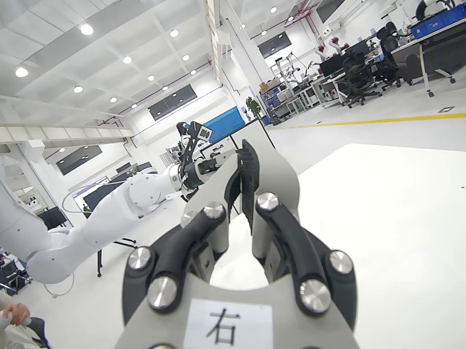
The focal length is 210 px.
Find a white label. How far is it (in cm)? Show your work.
Location: (217, 327)
Edge pixels: (186, 324), (272, 332)
Span in pixels = sqrt((272 - 186)**2 + (332 - 324)**2) = 86 px
Physical span ~ 2.2 cm
Depth = focal length * physical span / span in pixels = 210 * 2.2 / 86 = 5.4 cm
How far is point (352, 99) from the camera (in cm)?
430.4
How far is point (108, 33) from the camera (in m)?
3.930
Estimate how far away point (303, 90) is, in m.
5.544
